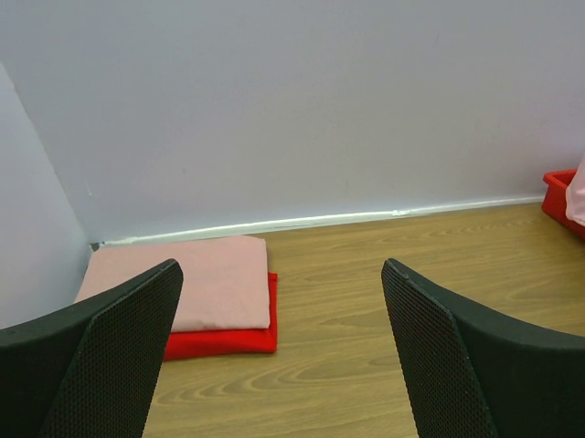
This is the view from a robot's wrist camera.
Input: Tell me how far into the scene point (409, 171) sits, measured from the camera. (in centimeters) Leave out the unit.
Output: 70.0
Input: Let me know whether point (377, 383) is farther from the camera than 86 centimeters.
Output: No
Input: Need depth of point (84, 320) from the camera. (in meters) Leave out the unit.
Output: 0.085
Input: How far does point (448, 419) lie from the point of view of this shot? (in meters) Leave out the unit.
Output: 0.088
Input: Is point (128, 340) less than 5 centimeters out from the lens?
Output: No
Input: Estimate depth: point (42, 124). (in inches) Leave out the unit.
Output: 21.9
